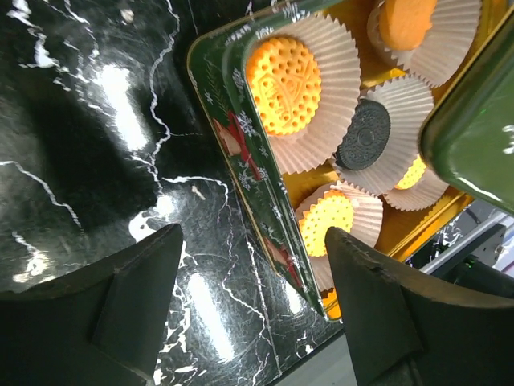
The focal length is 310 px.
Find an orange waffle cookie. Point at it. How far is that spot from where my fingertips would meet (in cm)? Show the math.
Where the fingertips would meet: at (254, 236), depth ≈ 14.9 cm
Orange waffle cookie: at (283, 71), depth ≈ 15.4 cm
Forward = object depth − fingertip depth = 15.4 − 14.9 = 0.5 cm
Right of the fingertips ≈ 1.4 cm
Down from the fingertips ≈ -8.1 cm
Total distance = √(forward² + right² + down²) = √(0.5² + 1.4² + (-8.1)²) = 8.2 cm
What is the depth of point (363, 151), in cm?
19.8
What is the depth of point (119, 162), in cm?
14.8
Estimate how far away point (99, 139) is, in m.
0.140
